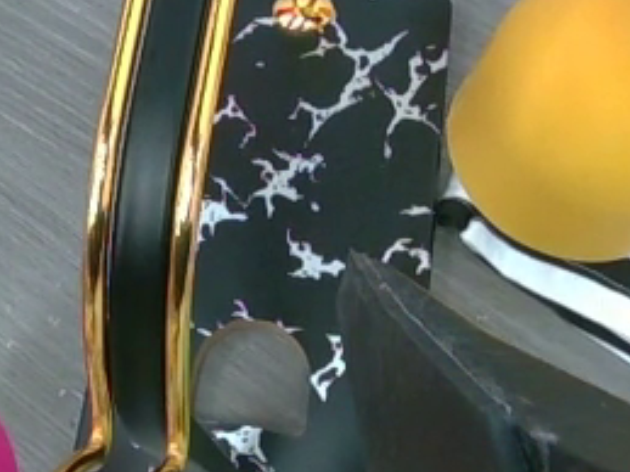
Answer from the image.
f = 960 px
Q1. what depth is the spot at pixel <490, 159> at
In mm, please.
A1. Looks like 302 millimetres.

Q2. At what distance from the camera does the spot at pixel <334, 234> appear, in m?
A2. I'd estimate 0.433 metres.

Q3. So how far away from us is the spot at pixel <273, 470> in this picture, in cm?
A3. I'd say 40.2 centimetres.

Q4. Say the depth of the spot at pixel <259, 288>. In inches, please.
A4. Maybe 16.7 inches.

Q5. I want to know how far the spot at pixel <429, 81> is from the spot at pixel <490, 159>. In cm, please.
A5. Roughly 16.2 centimetres.

